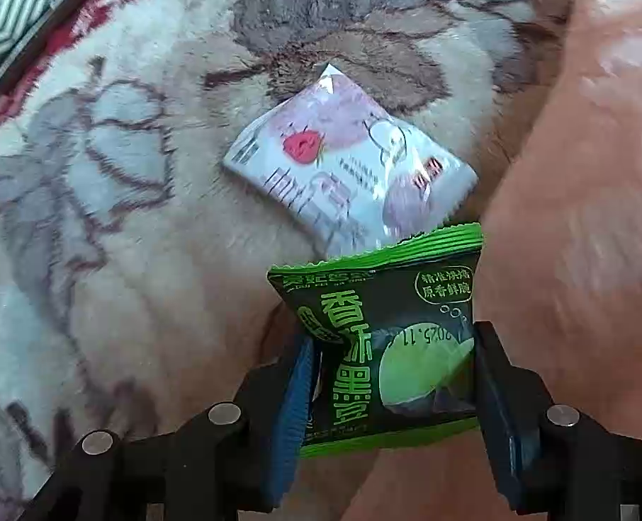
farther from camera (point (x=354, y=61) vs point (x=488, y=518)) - Point (x=354, y=61)
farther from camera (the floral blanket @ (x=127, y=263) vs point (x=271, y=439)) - The floral blanket @ (x=127, y=263)
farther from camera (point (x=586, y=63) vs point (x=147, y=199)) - Point (x=147, y=199)
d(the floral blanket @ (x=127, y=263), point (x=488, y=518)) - 0.168 m
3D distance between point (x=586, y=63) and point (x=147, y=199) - 0.185 m
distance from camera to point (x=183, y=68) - 0.197 m
